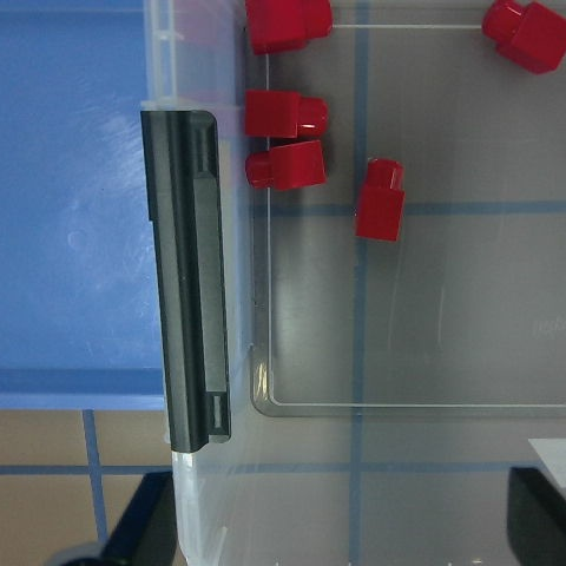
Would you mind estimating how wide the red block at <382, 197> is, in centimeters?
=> around 3.1 centimeters
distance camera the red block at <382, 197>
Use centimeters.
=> around 39.2 centimeters
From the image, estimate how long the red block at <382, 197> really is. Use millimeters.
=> around 58 millimeters
